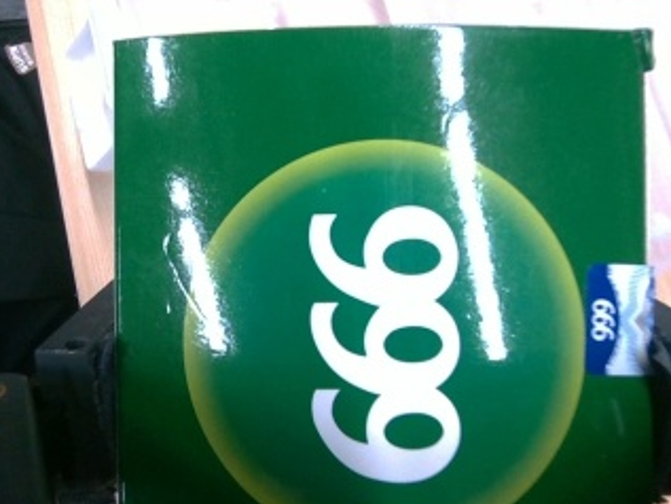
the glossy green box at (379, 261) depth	2.6 inches
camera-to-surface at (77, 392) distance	2.5 inches
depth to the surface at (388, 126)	2.6 inches
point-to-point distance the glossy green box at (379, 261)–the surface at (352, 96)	0.9 inches
